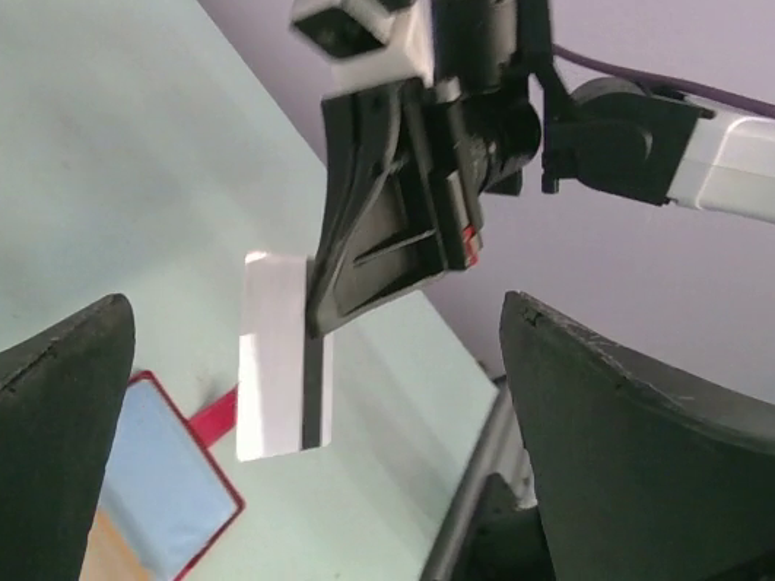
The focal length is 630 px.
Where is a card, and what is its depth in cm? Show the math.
Location: (285, 355)
Opposite edges: (284, 254), (284, 453)
Apparent span = 453 - 254 = 199 px
Actual span ~ 8.5 cm
Distance = focal length * actual span / apparent span = 630 * 8.5 / 199 = 26.9 cm
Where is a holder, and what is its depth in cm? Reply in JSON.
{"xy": [161, 479], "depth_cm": 34.4}
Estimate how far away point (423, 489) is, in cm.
52.4
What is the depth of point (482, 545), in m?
0.51
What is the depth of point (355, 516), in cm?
44.8
